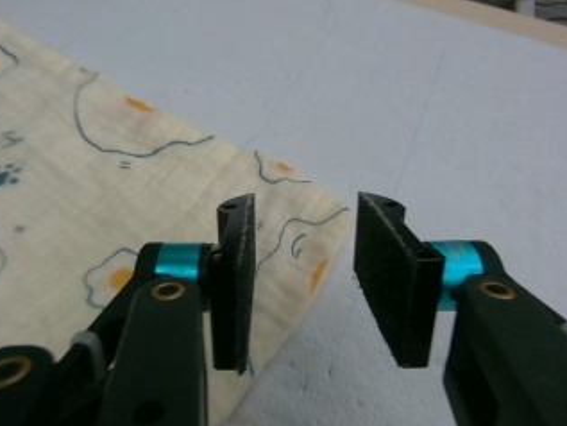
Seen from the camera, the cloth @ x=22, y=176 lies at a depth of 163 millimeters.
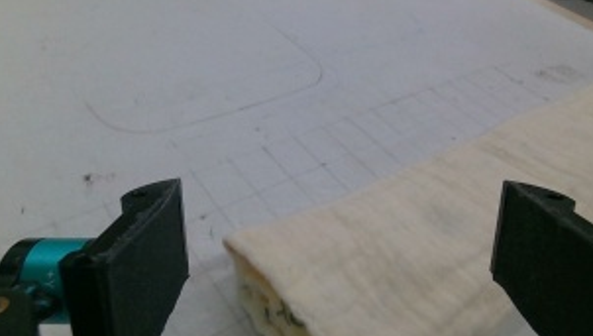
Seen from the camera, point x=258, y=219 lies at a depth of 183 millimeters.
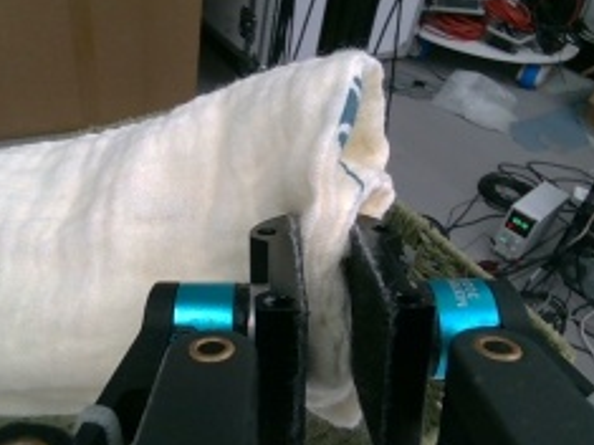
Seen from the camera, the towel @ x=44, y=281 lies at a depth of 123 millimeters.
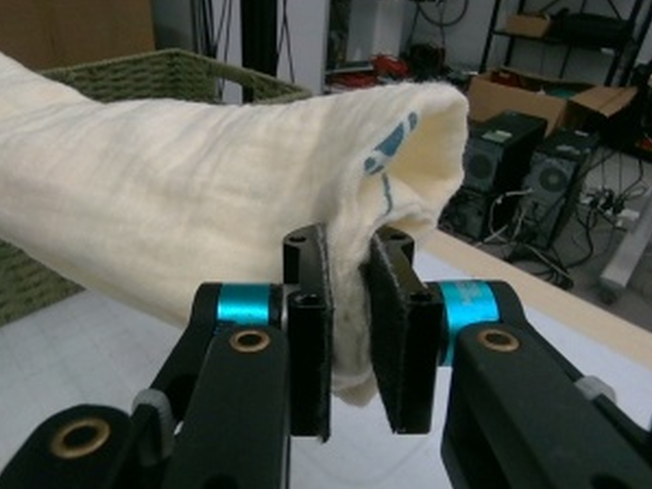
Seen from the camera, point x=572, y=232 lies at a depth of 1843 millimeters.
